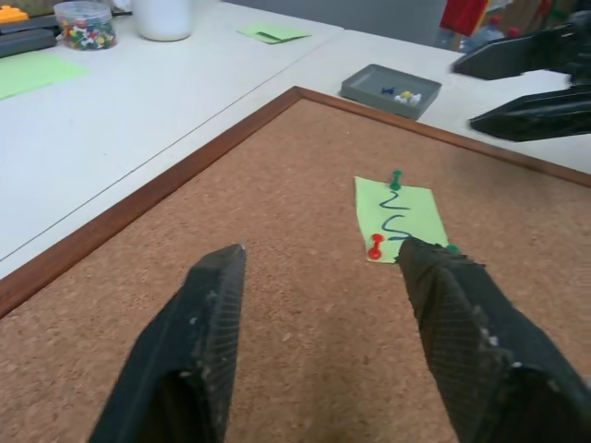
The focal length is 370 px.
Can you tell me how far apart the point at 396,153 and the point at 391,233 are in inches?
3.82

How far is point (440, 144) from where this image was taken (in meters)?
0.304

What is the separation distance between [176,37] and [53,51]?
147 mm

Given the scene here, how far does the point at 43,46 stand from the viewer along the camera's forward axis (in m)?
0.417

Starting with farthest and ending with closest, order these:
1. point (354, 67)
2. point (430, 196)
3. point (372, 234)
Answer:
point (354, 67), point (430, 196), point (372, 234)

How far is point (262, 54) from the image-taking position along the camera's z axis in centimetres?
47.3

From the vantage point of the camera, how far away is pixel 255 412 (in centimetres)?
13.4

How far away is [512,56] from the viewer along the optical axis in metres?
0.248

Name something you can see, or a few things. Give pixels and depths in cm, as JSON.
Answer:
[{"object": "tray", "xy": [367, 86], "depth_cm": 40.8}]

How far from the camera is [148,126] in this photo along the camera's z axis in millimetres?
304

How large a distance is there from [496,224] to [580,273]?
0.168 feet

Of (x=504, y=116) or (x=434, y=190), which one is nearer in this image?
(x=504, y=116)

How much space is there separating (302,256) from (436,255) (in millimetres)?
112

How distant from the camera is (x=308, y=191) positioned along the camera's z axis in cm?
23.8

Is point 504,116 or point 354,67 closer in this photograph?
point 504,116

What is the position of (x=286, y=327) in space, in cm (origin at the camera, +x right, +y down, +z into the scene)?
(-0.4, 4.6, 16.2)

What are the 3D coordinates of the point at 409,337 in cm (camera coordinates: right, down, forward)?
(5.2, 5.1, 16.3)

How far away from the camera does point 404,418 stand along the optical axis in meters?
0.137
